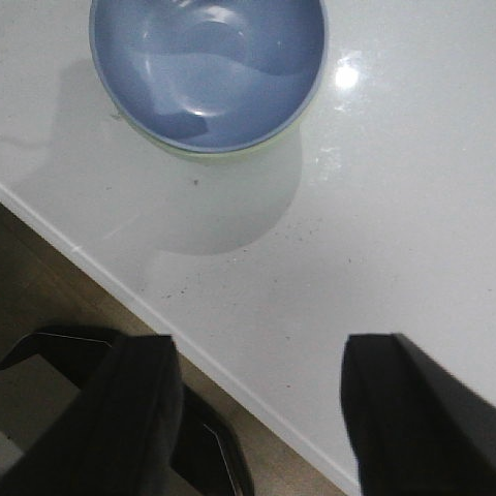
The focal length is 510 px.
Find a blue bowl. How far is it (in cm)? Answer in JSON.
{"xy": [212, 76], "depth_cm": 36.2}
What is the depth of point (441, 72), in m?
0.375
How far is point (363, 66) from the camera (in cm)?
37.7
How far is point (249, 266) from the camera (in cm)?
33.9
